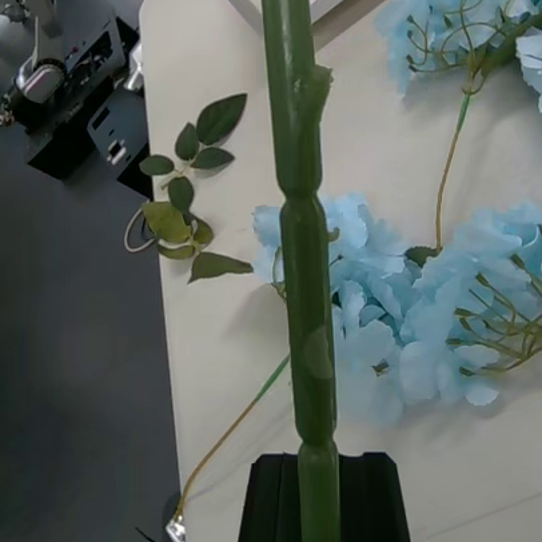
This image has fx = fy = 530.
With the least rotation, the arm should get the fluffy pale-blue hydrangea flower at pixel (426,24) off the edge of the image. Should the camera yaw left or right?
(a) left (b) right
a
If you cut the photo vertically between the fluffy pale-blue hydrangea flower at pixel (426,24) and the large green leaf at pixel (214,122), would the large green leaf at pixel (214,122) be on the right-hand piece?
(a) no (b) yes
a
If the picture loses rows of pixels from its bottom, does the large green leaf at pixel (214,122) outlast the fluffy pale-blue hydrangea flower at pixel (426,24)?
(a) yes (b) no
b
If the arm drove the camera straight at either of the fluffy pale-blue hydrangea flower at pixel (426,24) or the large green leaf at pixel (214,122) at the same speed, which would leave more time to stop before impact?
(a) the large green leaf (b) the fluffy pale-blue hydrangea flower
a
